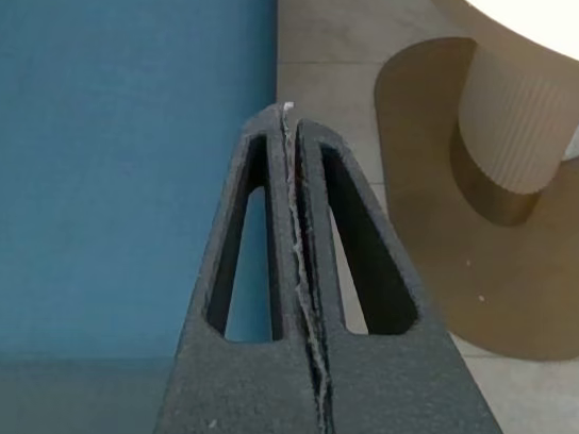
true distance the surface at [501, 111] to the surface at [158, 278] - 66.9 centimetres
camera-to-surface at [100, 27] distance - 76.6 centimetres
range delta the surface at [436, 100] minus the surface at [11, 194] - 77.7 centimetres
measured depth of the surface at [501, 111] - 105.3 centimetres
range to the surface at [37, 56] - 73.0 centimetres
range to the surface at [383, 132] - 133.6 centimetres
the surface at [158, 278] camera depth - 57.6 centimetres
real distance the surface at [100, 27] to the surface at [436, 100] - 80.1 centimetres
